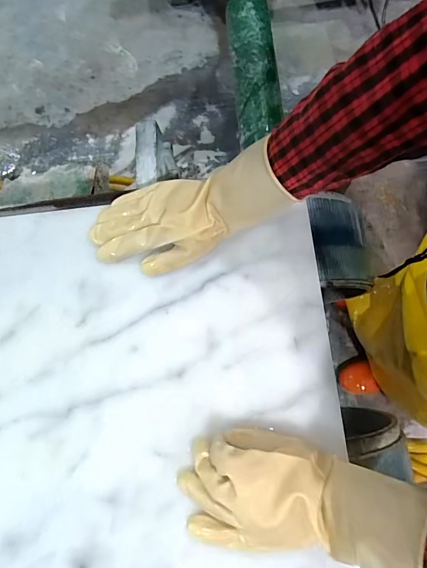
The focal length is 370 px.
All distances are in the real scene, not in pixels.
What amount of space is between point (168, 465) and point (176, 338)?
0.457ft

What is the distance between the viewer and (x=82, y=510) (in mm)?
448

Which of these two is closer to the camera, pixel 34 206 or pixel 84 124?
pixel 34 206

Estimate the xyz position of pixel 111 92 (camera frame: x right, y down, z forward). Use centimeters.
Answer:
(-40.9, -77.7, 142.1)

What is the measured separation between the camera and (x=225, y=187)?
1.357ft

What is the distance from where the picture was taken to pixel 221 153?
4.425 feet

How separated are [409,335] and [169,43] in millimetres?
1480

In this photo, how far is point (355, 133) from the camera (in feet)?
0.875

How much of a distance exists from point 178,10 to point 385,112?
164.0 centimetres

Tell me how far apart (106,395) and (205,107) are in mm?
1233

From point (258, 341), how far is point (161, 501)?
7.98 inches

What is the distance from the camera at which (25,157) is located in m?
1.409

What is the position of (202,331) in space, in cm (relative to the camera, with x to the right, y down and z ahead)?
(-1.3, 5.5, 46.3)

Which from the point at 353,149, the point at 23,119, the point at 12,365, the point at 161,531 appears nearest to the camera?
the point at 353,149

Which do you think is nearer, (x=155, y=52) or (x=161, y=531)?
(x=161, y=531)

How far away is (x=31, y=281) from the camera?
50.2 cm

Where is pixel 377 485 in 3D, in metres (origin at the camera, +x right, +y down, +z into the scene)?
(0.141, 0.169, 0.331)

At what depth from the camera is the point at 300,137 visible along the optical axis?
30.5cm

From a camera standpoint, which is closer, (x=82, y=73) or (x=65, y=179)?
(x=65, y=179)

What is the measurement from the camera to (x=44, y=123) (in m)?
1.430

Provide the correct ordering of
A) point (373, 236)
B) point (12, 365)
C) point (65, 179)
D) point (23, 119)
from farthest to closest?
point (23, 119) → point (373, 236) → point (65, 179) → point (12, 365)

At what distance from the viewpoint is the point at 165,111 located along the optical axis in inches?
54.74

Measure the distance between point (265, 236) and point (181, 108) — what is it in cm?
111.8
